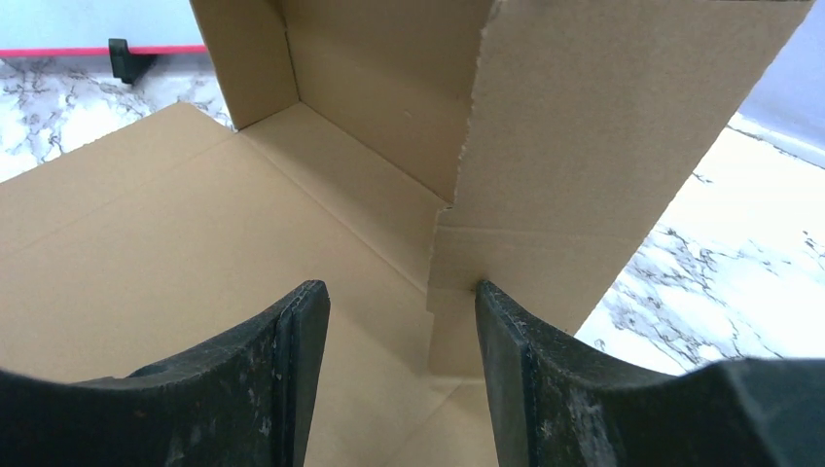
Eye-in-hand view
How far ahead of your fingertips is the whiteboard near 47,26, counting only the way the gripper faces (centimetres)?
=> 27.8 centimeters
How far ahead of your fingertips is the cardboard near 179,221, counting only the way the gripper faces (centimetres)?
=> 10.5 centimeters
